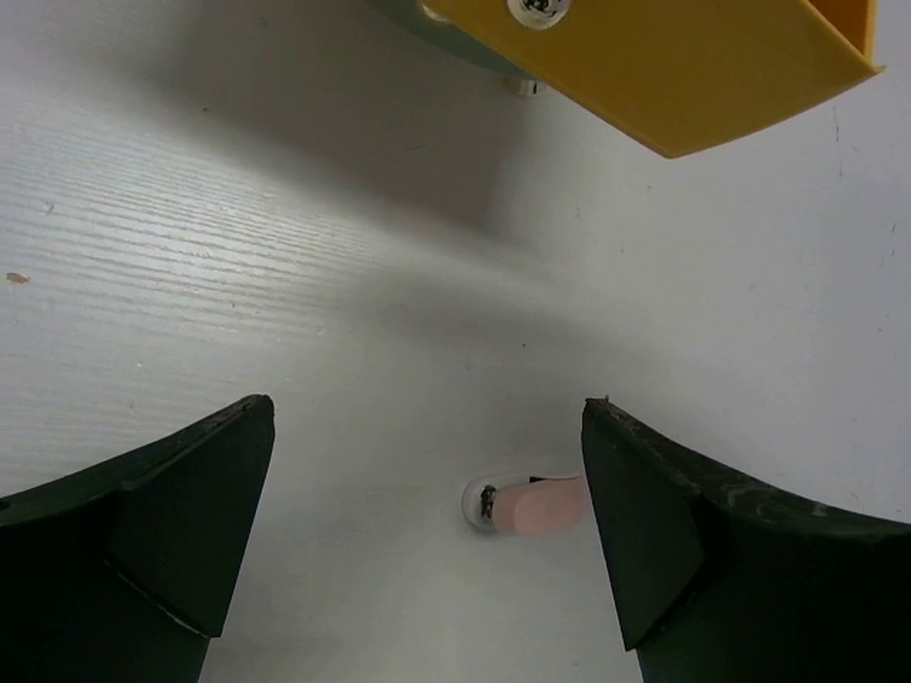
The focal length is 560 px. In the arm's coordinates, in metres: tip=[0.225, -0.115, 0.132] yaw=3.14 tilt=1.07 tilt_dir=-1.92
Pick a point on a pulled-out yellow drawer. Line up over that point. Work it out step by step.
Pulled-out yellow drawer: pixel (691, 77)
Where the gripper would land: (293, 404)
Gap right in the picture ~ 0.090 m
Gap up in the picture ~ 0.110 m
Picture right, in the arm's axes = (cos(yaw), sin(yaw)) = (cos(3.14), sin(3.14)) = (-1.000, 0.002)
Picture up, in the arm's axes = (-sin(yaw), cos(yaw)) = (-0.002, -1.000)
Move = gap right * picture right + gap up * picture up = 0.090 * (-1.000, 0.002) + 0.110 * (-0.002, -1.000) = (-0.090, -0.110) m
New position = tip + move = (0.225, -0.115) + (-0.090, -0.110) = (0.135, -0.225) m
Distance to move = sqrt((-0.090)**2 + (-0.110)**2) = 0.142 m
Lined up to begin with (within 0.02 m)? 0.142 >= 0.02, so no
